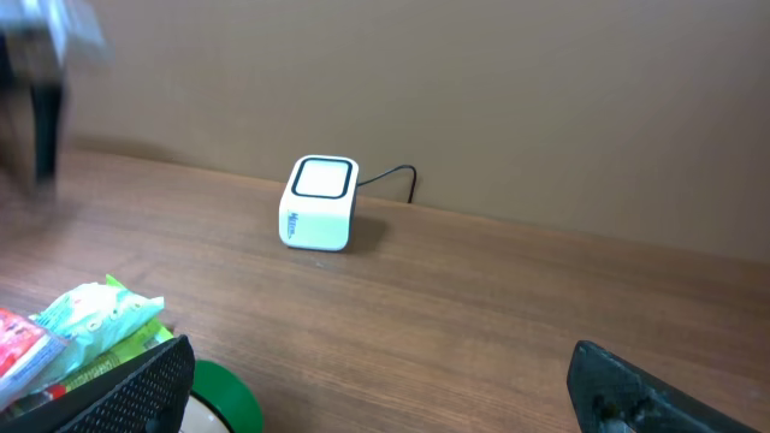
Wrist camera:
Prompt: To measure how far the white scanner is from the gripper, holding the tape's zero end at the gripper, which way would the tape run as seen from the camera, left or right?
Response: left

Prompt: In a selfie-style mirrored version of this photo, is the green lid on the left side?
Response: no

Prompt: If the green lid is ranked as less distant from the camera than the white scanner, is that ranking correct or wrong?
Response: correct

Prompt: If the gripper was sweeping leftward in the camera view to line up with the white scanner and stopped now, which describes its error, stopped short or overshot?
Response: stopped short

